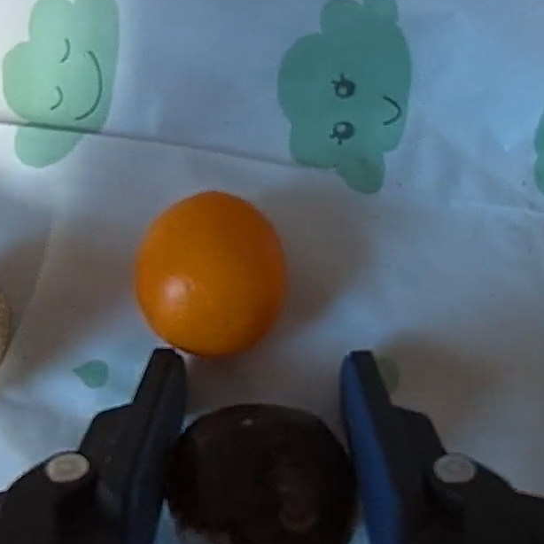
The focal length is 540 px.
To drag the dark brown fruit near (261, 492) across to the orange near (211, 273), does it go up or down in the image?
up

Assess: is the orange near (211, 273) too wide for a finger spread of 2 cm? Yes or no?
yes

